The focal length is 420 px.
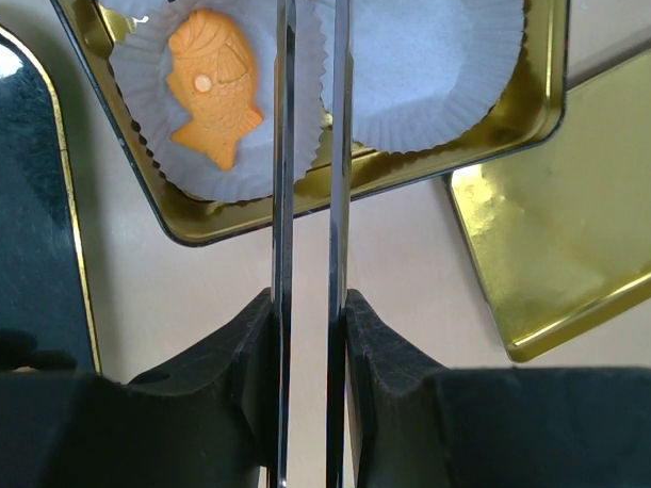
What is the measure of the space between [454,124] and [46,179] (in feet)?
0.623

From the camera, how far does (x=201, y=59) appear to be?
16.5cm

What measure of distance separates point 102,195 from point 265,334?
13.9 centimetres

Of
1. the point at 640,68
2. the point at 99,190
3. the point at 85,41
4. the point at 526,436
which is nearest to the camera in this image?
the point at 526,436

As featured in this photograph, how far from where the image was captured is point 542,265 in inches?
10.88

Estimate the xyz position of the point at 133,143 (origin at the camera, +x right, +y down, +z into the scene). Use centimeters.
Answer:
(-7.1, -3.7, 15.5)

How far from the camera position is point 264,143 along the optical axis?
0.643 feet

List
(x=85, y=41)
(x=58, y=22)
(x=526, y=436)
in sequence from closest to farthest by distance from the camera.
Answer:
(x=526, y=436) → (x=85, y=41) → (x=58, y=22)

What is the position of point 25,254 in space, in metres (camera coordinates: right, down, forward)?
(-0.147, 0.005, 0.202)

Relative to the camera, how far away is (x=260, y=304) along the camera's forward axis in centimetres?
12.4

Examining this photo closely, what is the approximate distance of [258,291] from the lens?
0.797 feet

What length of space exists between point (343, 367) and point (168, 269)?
0.149 metres

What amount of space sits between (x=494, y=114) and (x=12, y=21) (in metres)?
0.206

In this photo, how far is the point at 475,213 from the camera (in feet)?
0.810

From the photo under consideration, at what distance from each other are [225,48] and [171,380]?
13.8cm

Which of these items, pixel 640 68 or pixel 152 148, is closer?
pixel 152 148

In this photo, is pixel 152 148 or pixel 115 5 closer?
pixel 115 5

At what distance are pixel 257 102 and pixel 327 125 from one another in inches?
1.27

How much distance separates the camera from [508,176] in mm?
239

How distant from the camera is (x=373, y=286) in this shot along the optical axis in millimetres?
258

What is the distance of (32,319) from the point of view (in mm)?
219

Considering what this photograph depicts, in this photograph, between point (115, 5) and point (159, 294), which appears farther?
point (159, 294)

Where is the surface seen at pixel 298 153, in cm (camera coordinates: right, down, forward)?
(-1.2, -4.0, 18.6)
